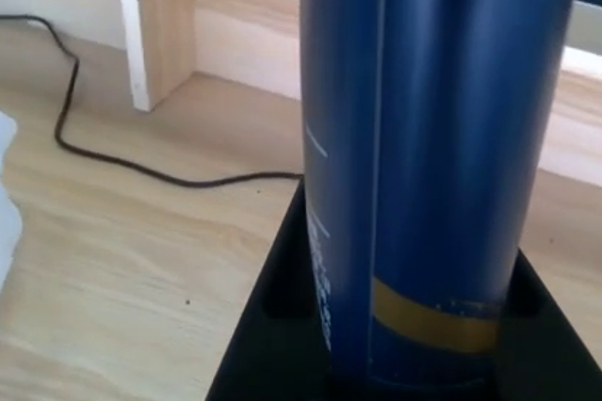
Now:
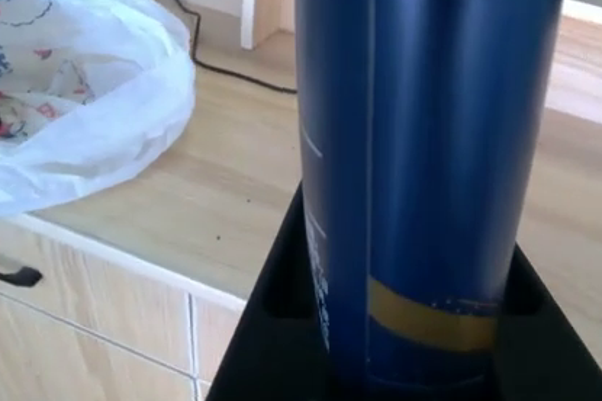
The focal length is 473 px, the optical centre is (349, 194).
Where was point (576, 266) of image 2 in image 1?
out of view
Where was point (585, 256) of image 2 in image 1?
out of view
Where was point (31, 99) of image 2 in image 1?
out of view
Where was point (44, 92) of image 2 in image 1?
out of view
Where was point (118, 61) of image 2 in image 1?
out of view
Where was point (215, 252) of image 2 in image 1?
out of view
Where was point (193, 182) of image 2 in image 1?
out of view
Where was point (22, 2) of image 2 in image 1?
out of view
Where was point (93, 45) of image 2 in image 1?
out of view
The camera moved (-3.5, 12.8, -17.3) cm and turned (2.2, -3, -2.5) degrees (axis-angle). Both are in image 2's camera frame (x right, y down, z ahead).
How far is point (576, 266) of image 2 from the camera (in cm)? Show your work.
In image 1: out of view, so can't triangulate
Depth by eye ≈ 41.0 cm
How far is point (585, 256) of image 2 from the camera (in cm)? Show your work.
In image 1: out of view, so can't triangulate
Depth by eye ≈ 42.1 cm
